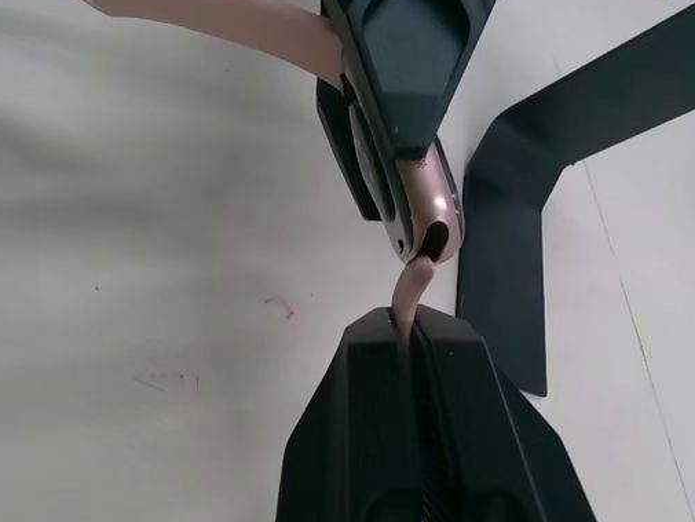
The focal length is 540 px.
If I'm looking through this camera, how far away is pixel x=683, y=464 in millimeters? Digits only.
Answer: 301
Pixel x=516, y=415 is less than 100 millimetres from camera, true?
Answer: yes
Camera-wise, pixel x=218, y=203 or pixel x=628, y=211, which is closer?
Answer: pixel x=218, y=203
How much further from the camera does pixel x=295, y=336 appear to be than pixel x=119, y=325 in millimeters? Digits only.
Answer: 31
